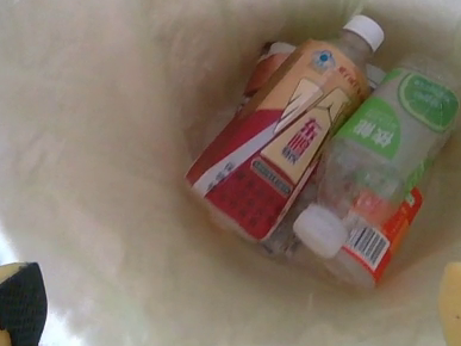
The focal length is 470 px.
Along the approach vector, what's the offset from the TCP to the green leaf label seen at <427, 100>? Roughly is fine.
Something like 22 centimetres.
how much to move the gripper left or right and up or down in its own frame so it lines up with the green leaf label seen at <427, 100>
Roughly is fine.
You'd move 13 centimetres right and 6 centimetres down.
